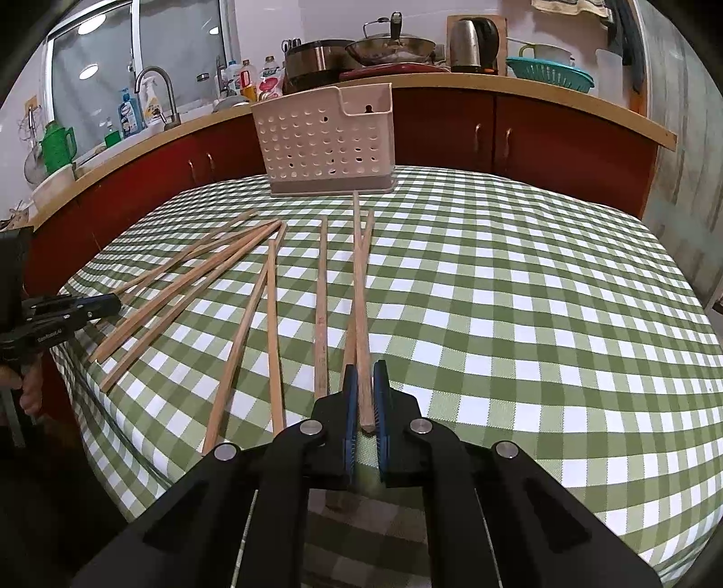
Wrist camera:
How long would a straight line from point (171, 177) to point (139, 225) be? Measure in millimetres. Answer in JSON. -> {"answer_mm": 277}
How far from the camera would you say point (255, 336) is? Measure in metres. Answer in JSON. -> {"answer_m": 0.168}
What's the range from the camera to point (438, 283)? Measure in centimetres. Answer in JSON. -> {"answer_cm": 19.0}
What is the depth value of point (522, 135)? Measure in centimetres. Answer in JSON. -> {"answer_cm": 42.9}
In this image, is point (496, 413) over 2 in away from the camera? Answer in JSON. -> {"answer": true}
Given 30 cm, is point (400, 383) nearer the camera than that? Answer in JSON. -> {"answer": true}
